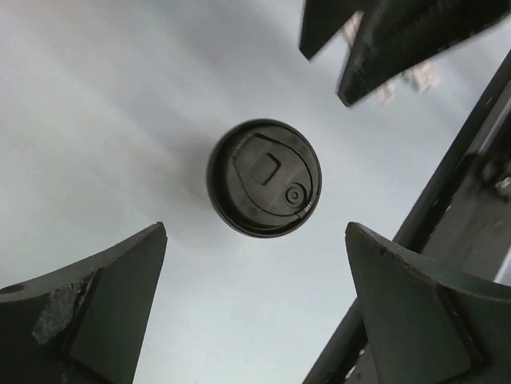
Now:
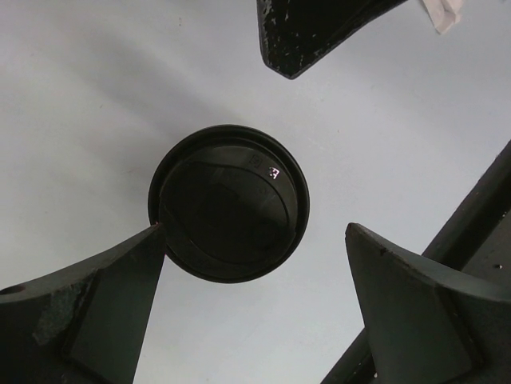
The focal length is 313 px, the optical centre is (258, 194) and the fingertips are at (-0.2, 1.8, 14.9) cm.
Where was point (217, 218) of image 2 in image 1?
[265, 178]
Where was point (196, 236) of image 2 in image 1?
[249, 189]
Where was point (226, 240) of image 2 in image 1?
[269, 195]
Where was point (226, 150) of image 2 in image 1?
[275, 132]
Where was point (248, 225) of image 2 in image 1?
[285, 186]
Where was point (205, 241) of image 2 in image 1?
[254, 194]
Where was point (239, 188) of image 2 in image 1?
[281, 158]
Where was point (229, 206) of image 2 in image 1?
[274, 171]
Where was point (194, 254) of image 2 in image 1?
[245, 204]
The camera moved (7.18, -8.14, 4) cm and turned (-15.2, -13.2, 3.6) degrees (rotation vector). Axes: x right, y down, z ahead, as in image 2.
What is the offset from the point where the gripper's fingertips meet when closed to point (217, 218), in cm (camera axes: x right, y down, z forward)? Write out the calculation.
In image 1: (265, 178)
Lens distortion: small
Without the rotation = (265, 178) rotated by (15.2, 13.2, -3.6) degrees = (338, 86)
Disparity in y = 86 - 218 = -132 px
Pixels from centre = 86 - 194 = -108 px
Depth = (focal length * move down - pixels from centre * move ahead) / disparity = (313 * (-8.14) - (-108) * 4) / (-132) = (-2547.82 - (-432)) / (-132) = -2115.82 / (-132) = 16.0 cm
Right of the camera = (x - centre x) * depth / focal length = (217 - 258) * 16.0 / 313 = -2.1 cm
Down from the camera = (y - centre y) * depth / focal length = (218 - 194) * 16.0 / 313 = 1.2 cm
From the fingertips = (right, down, depth) - fingertips = (-2.1, 1.2, 16.0) - (-0.2, 1.8, 14.9) = (-1.9, -0.6, 1.1) cm
Between the fingers? maybe
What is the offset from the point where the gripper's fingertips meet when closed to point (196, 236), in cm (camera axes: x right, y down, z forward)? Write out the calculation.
In image 1: (249, 189)
Lens distortion: small
Without the rotation = (249, 189) rotated by (15.2, 13.2, -3.6) degrees = (320, 100)
Disparity in y = 100 - 236 = -136 px
Pixels from centre = 100 - 194 = -94 px
Depth = (focal length * move down - pixels from centre * move ahead) / disparity = (313 * (-8.14) - (-94) * 4) / (-136) = (-2547.82 - (-376)) / (-136) = -2171.82 / (-136) = 16.0 cm
Right of the camera = (x - centre x) * depth / focal length = (196 - 258) * 16.0 / 313 = -3.2 cm
Down from the camera = (y - centre y) * depth / focal length = (236 - 194) * 16.0 / 313 = 2.1 cm
From the fingertips = (right, down, depth) - fingertips = (-3.2, 2.1, 16.0) - (-0.2, 1.8, 14.9) = (-3.0, 0.3, 1.1) cm
Between the fingers? maybe
